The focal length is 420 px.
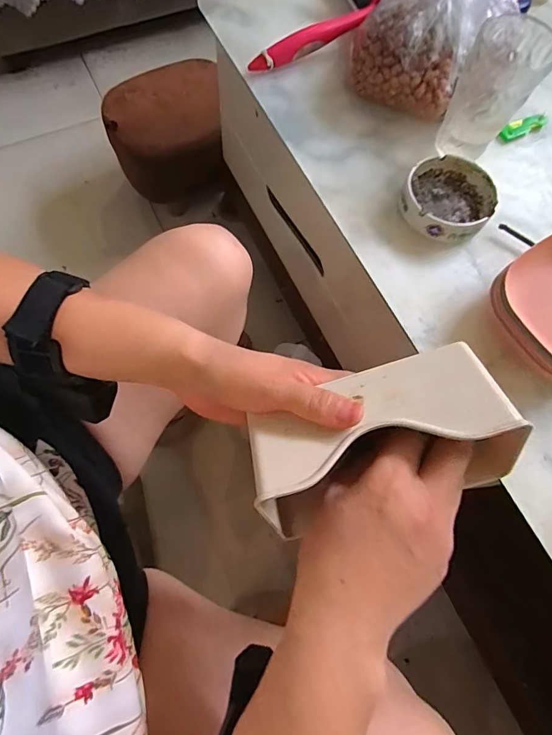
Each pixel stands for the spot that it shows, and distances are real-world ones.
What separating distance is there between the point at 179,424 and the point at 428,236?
1.804 ft

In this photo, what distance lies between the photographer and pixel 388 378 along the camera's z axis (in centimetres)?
25.9

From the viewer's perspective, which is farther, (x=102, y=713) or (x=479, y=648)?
(x=479, y=648)

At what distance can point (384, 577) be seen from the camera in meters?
0.221

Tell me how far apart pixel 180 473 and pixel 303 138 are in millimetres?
601

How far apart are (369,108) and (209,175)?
46.2 cm

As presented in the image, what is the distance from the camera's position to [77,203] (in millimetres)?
1015

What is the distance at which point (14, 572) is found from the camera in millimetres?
212

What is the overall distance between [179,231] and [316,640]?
14.35 inches

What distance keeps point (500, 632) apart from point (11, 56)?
167.3 cm

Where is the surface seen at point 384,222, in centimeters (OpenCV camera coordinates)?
(12.3, -16.7, 47.3)

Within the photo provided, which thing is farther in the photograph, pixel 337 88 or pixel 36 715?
pixel 337 88

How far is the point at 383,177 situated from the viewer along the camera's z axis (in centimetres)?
49.6

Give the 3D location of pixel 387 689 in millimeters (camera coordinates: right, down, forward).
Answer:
(81, 235, 323)

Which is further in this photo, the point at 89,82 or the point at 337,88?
the point at 89,82

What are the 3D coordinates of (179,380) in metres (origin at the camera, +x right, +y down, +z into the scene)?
(-0.064, 0.008, 0.275)

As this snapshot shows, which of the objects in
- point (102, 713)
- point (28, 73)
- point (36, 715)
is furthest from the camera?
point (28, 73)

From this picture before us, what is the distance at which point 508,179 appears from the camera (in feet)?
1.648

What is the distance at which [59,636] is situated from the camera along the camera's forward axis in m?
0.250

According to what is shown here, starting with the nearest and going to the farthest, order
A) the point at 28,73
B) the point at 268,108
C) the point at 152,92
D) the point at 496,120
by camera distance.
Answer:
the point at 496,120
the point at 268,108
the point at 152,92
the point at 28,73

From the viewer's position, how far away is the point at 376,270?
0.449m

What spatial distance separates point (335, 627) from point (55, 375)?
0.237 m

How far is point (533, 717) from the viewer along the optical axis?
0.634m
